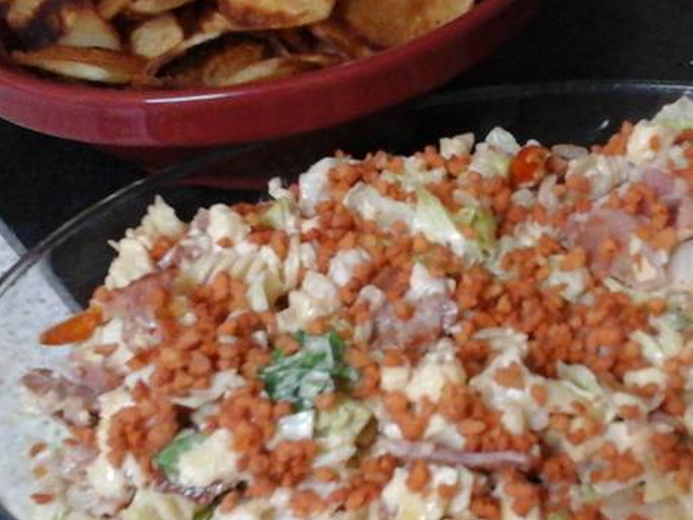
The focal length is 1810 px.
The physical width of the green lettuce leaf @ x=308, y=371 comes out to 24 millimeters.
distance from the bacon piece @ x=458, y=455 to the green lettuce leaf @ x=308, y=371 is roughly 53 millimeters
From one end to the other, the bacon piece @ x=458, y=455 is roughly 41 millimeters.
